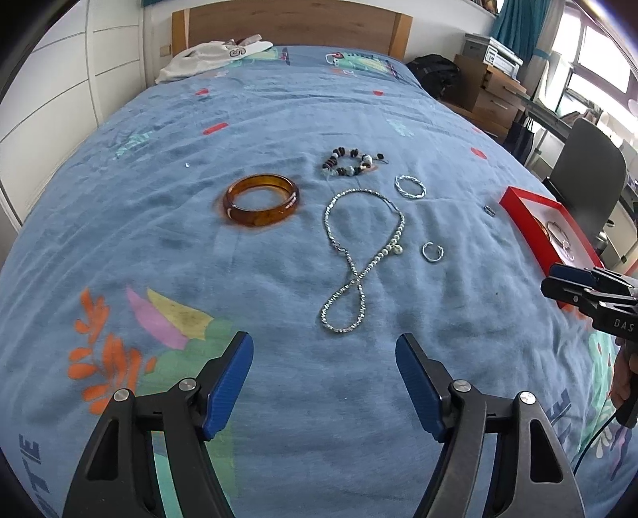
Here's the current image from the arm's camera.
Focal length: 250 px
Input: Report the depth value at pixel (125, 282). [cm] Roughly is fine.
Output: The z-distance from the camera to pixel (125, 282) is 16 cm.
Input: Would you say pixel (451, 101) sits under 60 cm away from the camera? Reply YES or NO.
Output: NO
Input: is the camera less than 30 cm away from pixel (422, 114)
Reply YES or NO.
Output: NO
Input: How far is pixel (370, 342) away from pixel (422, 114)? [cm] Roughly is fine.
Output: Measured in 3D, the distance from pixel (370, 342) to pixel (422, 114) is 64 cm.
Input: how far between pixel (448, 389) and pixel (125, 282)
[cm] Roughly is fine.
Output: Pixel (125, 282) lies at a distance from pixel (448, 389) of about 24 cm.
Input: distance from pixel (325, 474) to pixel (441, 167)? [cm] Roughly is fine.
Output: In the real scene, pixel (325, 474) and pixel (441, 167) are separated by 40 cm, point to point.
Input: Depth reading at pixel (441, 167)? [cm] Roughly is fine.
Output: From where the picture was taken, pixel (441, 167) is about 33 cm away.
